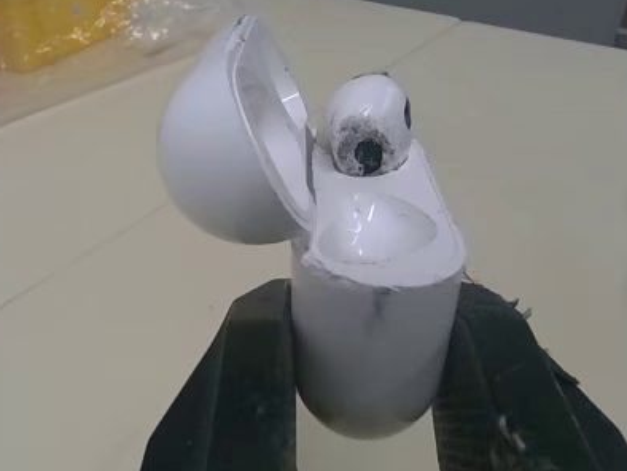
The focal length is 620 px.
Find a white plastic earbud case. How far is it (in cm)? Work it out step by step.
Location: (377, 244)
Opposite edges: (211, 42), (437, 389)
Apparent span = √((437 - 211)² + (389 - 42)²) = 414 px
True span ≈ 5.0 cm
Depth = focal length × true span / apparent span = 620 × 5.0 / 414 = 7.5 cm
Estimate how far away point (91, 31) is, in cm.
50.0
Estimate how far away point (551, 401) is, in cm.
6.4
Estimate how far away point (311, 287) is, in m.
0.07
